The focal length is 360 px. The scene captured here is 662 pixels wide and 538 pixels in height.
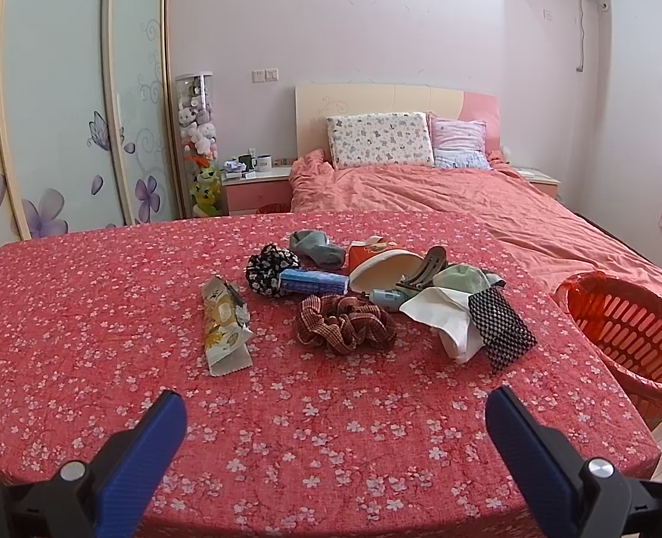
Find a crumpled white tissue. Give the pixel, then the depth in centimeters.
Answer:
(443,317), 29.4 centimeters

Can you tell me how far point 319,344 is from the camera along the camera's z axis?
329mm

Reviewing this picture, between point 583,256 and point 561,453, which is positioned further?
point 583,256

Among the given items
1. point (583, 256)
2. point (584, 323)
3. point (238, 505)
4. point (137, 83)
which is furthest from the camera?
point (137, 83)

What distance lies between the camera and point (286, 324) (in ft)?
1.185

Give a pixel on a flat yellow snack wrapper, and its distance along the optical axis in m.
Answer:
(224,332), 0.325 m

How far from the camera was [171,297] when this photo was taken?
41.0 cm

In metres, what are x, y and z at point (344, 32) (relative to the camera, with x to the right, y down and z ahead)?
(0.078, -1.541, 1.995)

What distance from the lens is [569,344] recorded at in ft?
1.031

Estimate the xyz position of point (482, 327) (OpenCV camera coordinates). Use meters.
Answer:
(0.133, 0.050, 0.295)

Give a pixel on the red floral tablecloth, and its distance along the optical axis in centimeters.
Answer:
[105,323], 35.8 centimeters

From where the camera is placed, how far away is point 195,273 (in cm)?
46.4

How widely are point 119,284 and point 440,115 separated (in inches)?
90.04

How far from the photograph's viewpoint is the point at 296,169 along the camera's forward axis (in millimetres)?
2018

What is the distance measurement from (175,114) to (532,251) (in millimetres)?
2161

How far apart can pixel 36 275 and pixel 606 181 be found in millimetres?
3406

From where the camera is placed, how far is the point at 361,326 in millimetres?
316

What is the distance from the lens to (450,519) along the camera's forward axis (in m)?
0.174

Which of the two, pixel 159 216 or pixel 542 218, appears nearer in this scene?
pixel 542 218

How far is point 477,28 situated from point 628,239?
1.944 m
